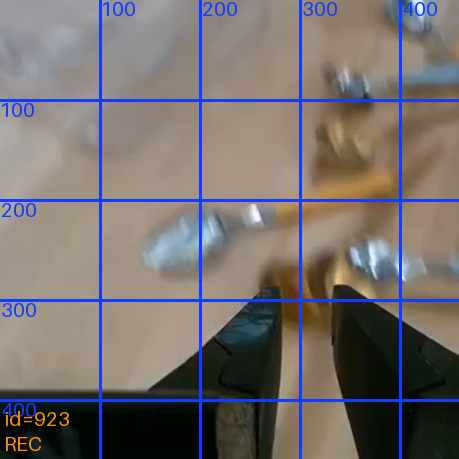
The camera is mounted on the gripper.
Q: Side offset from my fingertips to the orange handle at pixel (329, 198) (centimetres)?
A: right by 3.9
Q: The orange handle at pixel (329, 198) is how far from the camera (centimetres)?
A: 30.4
